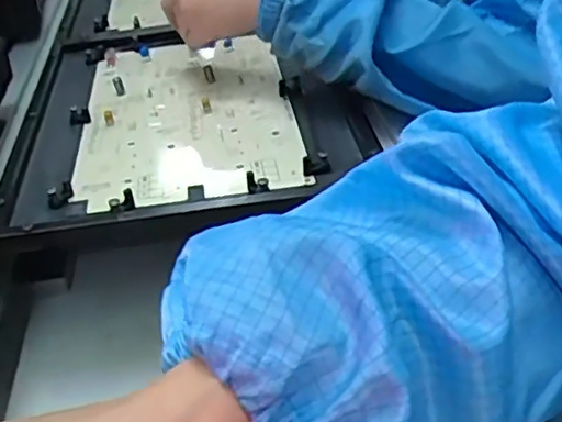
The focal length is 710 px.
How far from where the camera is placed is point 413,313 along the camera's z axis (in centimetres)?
23.4

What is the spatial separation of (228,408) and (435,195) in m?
0.108

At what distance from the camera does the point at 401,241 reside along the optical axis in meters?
0.257

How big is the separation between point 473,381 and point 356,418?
0.044 m

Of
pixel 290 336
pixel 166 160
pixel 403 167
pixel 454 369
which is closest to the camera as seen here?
pixel 290 336

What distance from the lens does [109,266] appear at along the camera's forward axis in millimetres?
564

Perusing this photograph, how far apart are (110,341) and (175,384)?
1.054 ft

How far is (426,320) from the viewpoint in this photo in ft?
0.759

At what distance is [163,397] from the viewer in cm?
21.6

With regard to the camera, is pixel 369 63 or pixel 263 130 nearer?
pixel 369 63

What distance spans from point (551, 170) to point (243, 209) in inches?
8.70

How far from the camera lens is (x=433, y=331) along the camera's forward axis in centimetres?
23.2

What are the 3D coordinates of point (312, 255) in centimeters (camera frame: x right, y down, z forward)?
(1.0, 1.4, 22.8)

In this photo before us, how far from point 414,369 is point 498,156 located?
0.090m

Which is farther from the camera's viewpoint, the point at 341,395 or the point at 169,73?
the point at 169,73

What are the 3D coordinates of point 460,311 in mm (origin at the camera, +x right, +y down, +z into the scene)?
(60, 34, 240)

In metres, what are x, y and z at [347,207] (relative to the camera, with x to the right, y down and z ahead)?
(0.028, -0.002, 0.296)

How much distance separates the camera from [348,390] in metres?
0.212

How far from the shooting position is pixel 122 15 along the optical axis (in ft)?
2.556

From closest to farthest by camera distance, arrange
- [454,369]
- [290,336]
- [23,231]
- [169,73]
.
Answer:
[290,336] < [454,369] < [23,231] < [169,73]

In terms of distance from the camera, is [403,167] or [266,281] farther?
[403,167]

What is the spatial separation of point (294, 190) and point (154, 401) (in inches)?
10.94

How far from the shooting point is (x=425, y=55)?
0.504 meters
